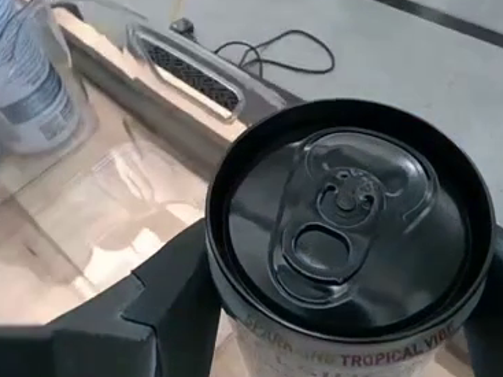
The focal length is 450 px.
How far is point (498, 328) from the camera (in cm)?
7.2
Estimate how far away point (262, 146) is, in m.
0.097
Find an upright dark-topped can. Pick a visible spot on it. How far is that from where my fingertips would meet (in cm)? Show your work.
Where the fingertips would meet: at (321, 239), depth: about 10.9 cm
Upright dark-topped can: at (346, 229), depth: about 8.2 cm
Ahead = object depth - fingertip depth = 8.2 - 10.9 = -2.7 cm
Right of the fingertips: about 0.2 cm
Down from the fingertips: about -0.6 cm
Straight-line distance = sqrt(ahead^2 + right^2 + down^2) = sqrt((-2.7)^2 + 0.2^2 + (-0.6)^2) = 2.8 cm
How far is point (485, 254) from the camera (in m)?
0.077
